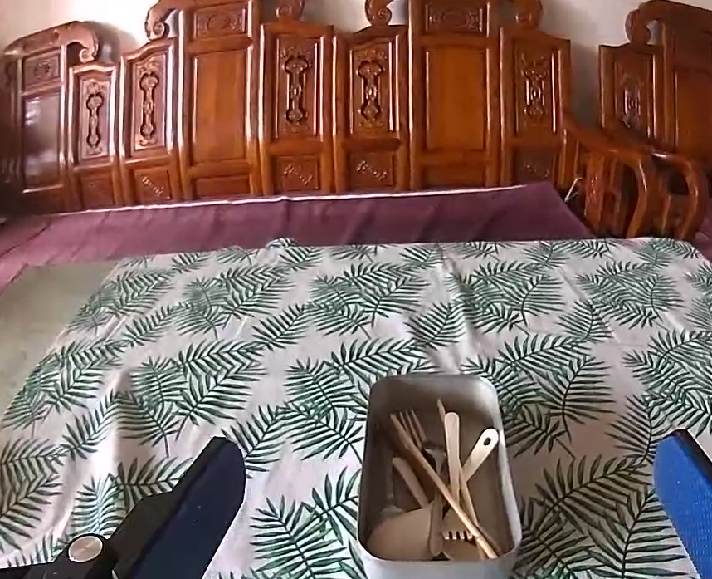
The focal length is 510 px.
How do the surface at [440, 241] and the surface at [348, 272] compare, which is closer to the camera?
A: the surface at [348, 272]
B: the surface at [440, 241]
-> A
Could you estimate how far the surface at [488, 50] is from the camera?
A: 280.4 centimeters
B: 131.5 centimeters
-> B
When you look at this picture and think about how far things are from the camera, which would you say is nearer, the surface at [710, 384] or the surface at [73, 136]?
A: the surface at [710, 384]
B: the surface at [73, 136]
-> A
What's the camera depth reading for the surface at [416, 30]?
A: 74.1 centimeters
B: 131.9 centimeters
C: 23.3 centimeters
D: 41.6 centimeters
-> B
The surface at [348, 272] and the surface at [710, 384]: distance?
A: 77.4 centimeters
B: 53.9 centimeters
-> B
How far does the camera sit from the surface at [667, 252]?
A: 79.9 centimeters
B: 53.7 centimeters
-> A
